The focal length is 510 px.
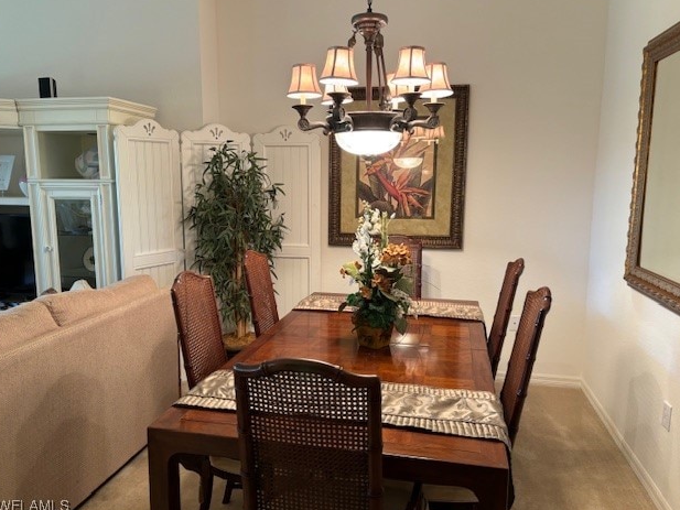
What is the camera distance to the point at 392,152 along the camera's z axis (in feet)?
12.5

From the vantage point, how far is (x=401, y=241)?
3508 millimetres

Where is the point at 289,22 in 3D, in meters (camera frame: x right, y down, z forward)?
(-0.38, -1.76, 3.87)

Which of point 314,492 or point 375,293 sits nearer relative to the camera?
point 314,492

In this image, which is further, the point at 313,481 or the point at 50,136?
the point at 50,136

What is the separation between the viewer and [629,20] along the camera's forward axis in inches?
119

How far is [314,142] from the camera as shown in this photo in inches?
154

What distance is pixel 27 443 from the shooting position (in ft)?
6.44

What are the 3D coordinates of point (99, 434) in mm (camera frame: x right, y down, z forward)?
(-1127, 843, 2385)

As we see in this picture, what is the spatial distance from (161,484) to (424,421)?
0.83 meters

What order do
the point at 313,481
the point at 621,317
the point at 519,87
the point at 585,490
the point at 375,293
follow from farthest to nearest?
the point at 519,87, the point at 621,317, the point at 585,490, the point at 375,293, the point at 313,481

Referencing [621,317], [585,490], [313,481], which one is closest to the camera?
[313,481]

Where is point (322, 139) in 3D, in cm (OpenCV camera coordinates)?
(-14, -89, 393)

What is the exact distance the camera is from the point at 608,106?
336 centimetres

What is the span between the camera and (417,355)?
2.12 m

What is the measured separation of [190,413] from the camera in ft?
5.31

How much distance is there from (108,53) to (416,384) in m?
3.58

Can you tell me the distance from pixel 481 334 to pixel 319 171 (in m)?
2.02

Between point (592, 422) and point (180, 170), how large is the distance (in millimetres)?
3278

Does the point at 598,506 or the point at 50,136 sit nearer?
the point at 598,506

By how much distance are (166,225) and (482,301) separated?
2413 millimetres

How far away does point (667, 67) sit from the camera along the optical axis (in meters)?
2.43

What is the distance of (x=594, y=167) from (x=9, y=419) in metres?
3.66
